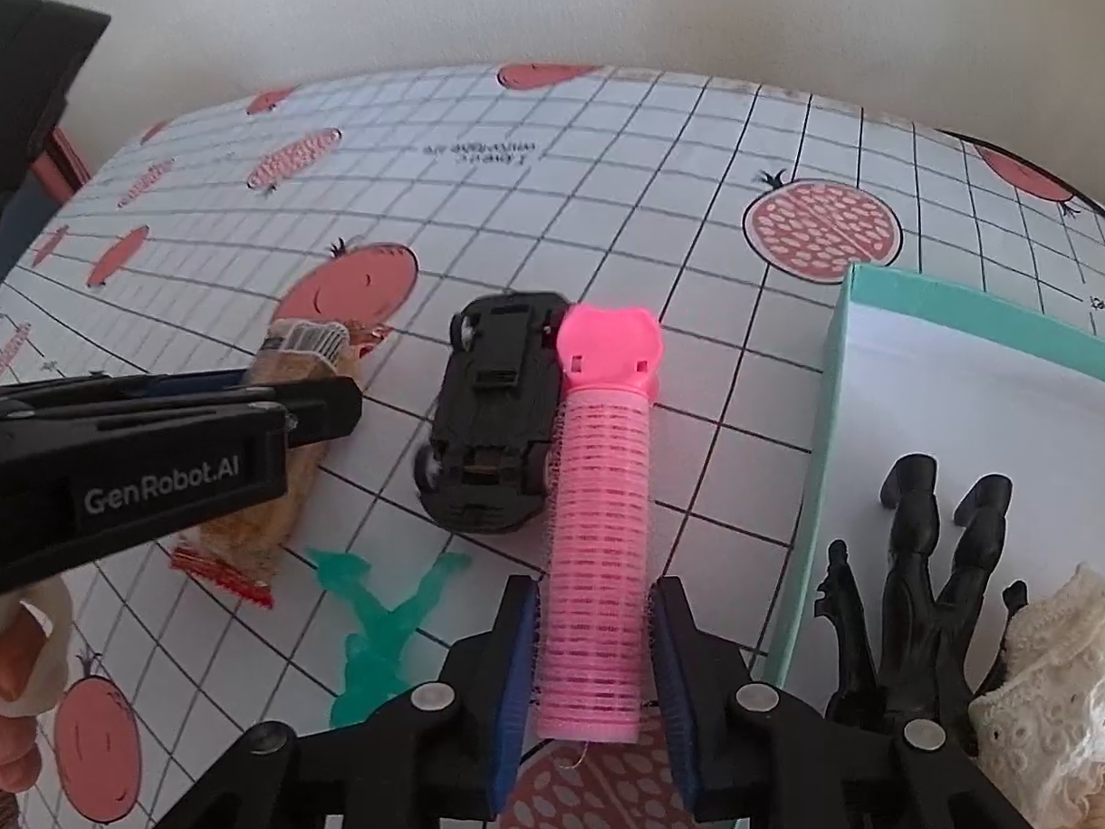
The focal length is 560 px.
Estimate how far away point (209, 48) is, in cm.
42.7
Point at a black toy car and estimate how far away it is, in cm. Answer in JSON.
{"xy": [484, 458], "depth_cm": 13.4}
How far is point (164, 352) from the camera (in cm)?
21.7
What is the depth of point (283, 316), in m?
0.210
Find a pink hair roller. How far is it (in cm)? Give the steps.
Position in the image: (594, 602)
Edges: (552, 521), (648, 526)
Size in the image = sqrt((648 - 552)**2 + (526 - 521)**2) = 96 px
Real size ~ 2.1 cm
Depth = focal length * real size / size in the image = 560 * 2.1 / 96 = 12.2 cm
